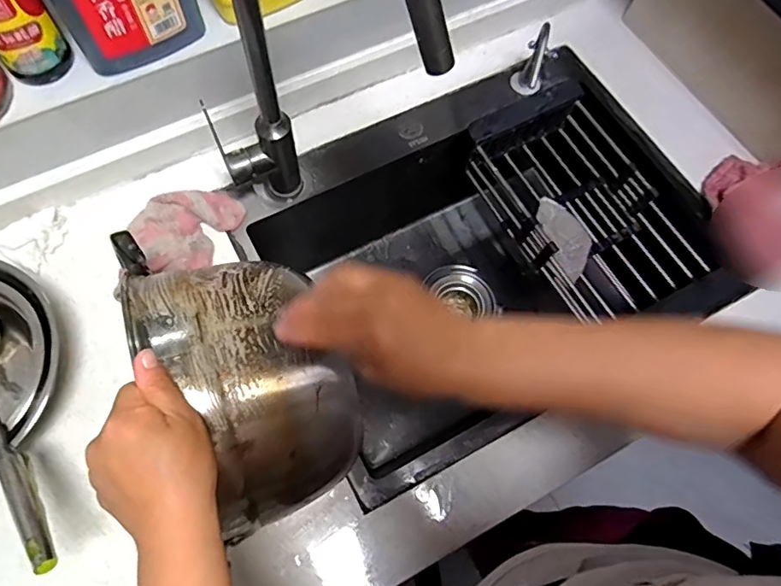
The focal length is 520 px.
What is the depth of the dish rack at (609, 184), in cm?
73.9
